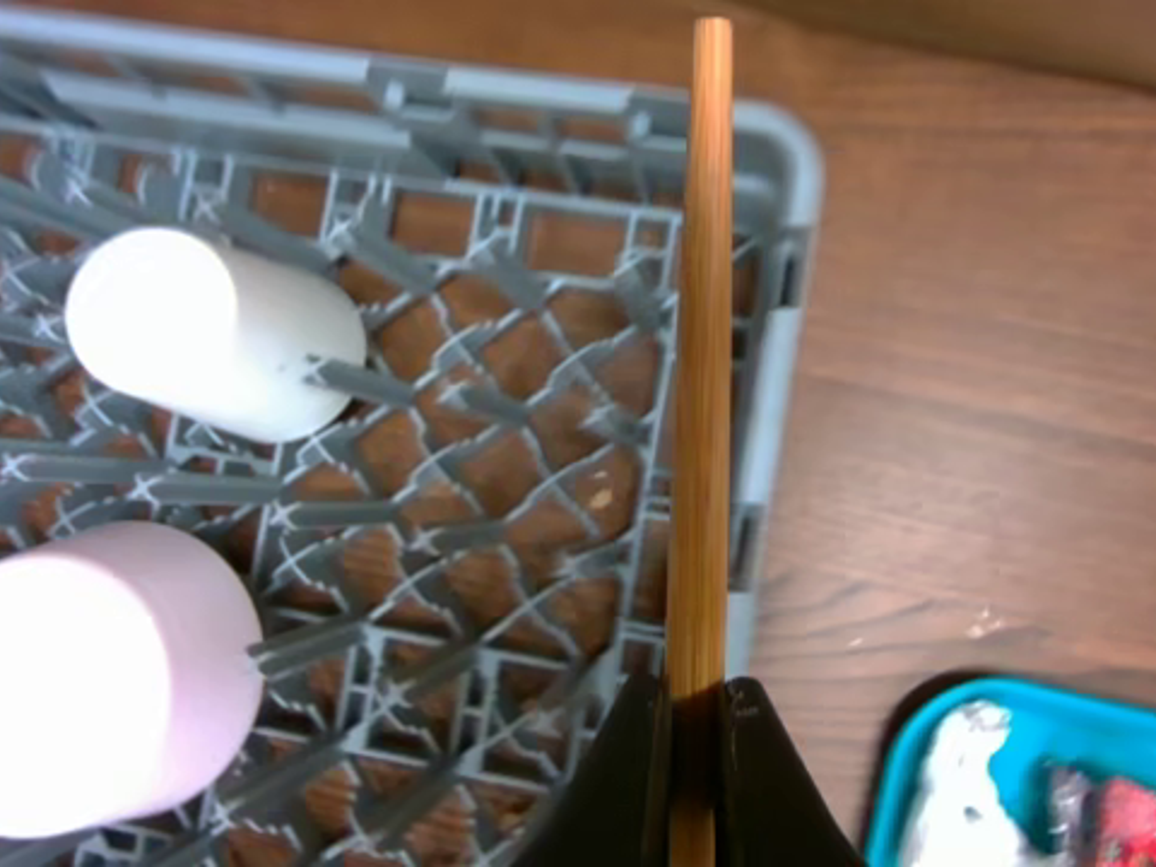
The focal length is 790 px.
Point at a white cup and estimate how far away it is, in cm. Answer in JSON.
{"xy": [201, 321], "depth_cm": 25.9}
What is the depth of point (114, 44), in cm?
28.6
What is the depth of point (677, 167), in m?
0.308
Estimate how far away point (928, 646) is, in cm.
35.1
